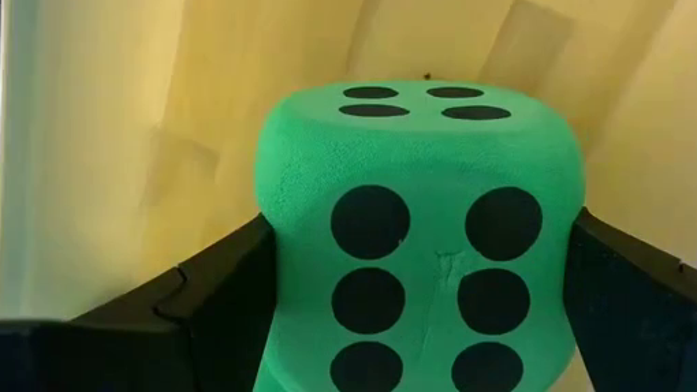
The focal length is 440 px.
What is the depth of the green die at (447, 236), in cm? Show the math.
Real span ≈ 6.0 cm
Edge pixels: (278, 236), (567, 236)
Apparent span = 567 − 278 = 289 px
Depth = focal length × real span ÷ apparent span = 440 × 6.0 ÷ 289 = 9.1 cm
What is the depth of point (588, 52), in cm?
14.9
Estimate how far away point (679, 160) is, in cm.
15.5
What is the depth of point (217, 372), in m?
0.071
